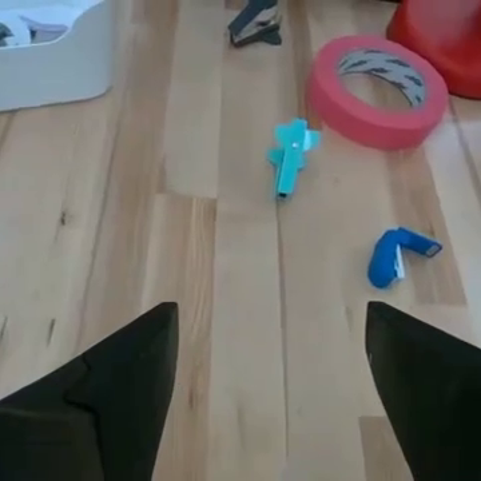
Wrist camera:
Operator: Estimate how much forward motion is left before the fingertips draw even with the blue stapler at [400, 239].
Robot: approximately 0.19 metres
Operator: Left or right: where is the blue stapler at [400, 239] relative to the jaws?
Robot: right
